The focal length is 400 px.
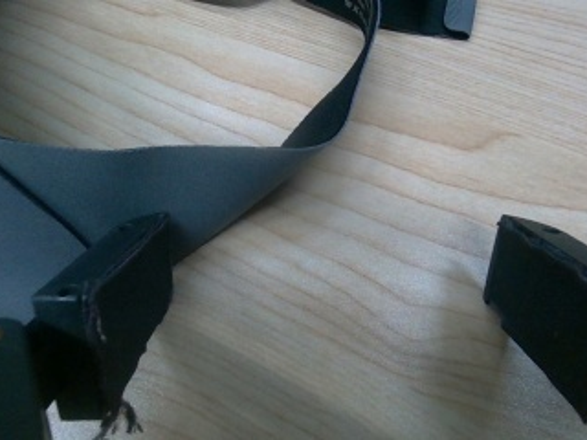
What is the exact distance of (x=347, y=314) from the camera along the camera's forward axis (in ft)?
0.34

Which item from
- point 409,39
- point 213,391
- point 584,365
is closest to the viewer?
point 584,365

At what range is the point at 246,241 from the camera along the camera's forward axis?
0.365 ft

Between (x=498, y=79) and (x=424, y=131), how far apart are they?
3.7cm

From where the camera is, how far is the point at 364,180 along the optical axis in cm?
12.0

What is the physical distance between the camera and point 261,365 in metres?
0.10

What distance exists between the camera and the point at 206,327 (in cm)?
10.1

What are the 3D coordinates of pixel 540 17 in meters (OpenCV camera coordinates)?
(0.095, -0.078, 0.154)

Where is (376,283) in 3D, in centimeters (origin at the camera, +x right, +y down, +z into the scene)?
(2.2, 1.7, 10.6)

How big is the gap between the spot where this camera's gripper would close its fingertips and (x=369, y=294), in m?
0.02

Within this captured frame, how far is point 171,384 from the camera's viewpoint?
9.5 centimetres

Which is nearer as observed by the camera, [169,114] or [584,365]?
[584,365]

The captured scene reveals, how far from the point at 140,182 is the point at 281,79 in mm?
76

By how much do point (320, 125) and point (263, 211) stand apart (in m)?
0.03

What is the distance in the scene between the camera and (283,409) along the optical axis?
93mm

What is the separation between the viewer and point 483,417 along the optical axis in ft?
0.30

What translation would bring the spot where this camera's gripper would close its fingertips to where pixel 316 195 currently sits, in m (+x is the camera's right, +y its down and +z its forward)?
(-0.001, -0.016, 0.005)

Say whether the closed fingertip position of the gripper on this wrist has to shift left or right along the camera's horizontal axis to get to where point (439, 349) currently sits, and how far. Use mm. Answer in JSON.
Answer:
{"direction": "right", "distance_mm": 29}

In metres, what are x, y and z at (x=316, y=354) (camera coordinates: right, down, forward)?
(0.006, 0.033, 0.098)

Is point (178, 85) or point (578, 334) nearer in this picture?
point (578, 334)

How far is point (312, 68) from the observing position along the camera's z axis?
14.1 cm

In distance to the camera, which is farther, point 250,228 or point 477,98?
point 477,98

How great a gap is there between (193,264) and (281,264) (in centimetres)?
2.4

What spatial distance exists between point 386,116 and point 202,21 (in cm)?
8.1

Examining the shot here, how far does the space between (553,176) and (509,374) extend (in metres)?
0.06

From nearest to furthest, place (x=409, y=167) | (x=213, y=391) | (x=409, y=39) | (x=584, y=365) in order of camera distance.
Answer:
(x=584, y=365) < (x=213, y=391) < (x=409, y=167) < (x=409, y=39)

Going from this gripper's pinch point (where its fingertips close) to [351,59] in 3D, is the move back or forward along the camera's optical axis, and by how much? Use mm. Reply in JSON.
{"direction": "forward", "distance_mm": 30}
